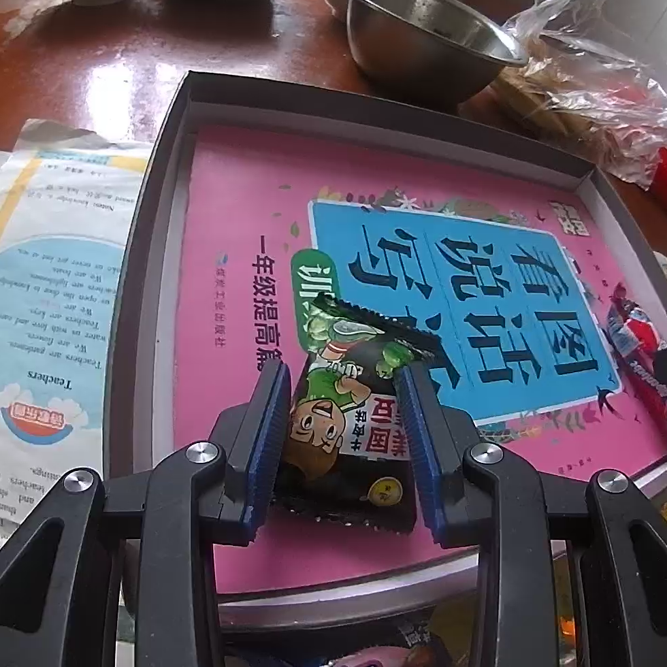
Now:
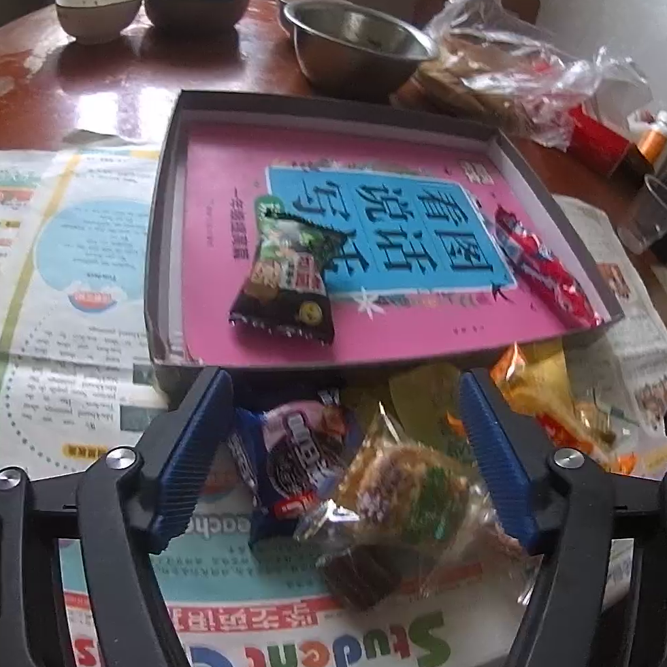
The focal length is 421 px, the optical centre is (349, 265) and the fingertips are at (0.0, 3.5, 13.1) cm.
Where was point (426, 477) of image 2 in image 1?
out of view
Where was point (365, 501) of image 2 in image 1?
out of view
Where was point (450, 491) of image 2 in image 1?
out of view
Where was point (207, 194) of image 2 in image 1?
[219, 244]
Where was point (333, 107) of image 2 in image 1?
[395, 112]
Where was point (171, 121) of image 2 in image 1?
[171, 114]
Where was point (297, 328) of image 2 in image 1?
[363, 516]
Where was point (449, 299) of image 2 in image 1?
[555, 421]
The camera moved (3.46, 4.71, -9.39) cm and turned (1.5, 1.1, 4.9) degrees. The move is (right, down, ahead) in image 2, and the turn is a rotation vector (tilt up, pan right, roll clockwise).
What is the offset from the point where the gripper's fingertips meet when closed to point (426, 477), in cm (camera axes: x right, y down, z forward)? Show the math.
Same point in image 1: out of view, so can't triangulate
Estimated depth ≈ 14.6 cm
Right of the camera ≈ 3.0 cm
Down from the camera ≈ 8.2 cm
Offset = (right, down, depth) - fingertips = (3.0, 8.2, 14.6) - (0.0, 3.5, 13.1) = (3.0, 4.7, 1.5) cm
If I closed now, would that point be between the fingertips? no
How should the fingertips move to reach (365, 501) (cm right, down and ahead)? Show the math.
Same point in image 1: out of view, so can't triangulate
Estimated depth ≈ 13.9 cm
Right of the camera ≈ 0.6 cm
Down from the camera ≈ 8.8 cm
Offset = (right, down, depth) - fingertips = (0.6, 8.8, 13.9) - (0.0, 3.5, 13.1) = (0.6, 5.3, 0.8) cm
If I closed now, would that point be between the fingertips? no
